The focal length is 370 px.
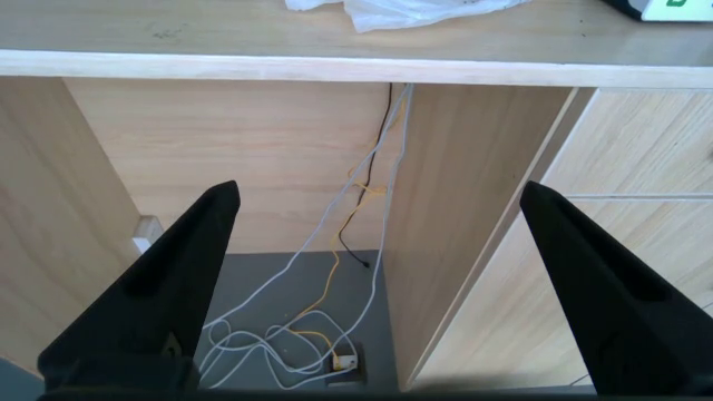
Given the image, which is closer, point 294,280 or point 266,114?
point 266,114

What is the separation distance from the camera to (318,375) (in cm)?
101.4

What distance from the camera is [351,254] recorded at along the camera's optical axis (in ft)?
4.031

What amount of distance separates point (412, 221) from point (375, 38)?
572 mm

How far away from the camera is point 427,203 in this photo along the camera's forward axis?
720 millimetres

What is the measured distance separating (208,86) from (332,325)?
28.65 inches

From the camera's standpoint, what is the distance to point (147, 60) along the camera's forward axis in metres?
0.267

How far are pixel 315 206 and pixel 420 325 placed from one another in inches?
18.50

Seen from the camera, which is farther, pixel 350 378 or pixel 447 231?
pixel 350 378

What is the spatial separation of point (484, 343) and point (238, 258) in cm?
81.3

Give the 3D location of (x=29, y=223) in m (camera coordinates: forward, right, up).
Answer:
(0.672, -0.589, -0.025)

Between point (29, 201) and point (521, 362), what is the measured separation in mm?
1001

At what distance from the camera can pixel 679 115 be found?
13.25 inches

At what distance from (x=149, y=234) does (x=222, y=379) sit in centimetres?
45.8

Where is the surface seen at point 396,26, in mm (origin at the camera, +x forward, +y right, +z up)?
(289, 35, 145)

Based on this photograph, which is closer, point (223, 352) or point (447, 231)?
point (447, 231)

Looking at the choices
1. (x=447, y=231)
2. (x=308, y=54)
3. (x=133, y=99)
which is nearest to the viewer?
(x=308, y=54)

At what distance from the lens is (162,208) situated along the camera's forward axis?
105.9 cm

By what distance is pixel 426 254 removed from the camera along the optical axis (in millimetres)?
735

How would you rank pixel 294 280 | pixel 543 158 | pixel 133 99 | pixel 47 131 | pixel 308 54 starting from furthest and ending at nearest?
1. pixel 294 280
2. pixel 133 99
3. pixel 47 131
4. pixel 543 158
5. pixel 308 54

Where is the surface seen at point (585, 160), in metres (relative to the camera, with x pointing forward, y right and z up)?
(0.379, 0.245, 0.050)

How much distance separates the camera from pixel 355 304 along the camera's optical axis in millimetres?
1134

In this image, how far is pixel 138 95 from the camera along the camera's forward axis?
79.1 centimetres
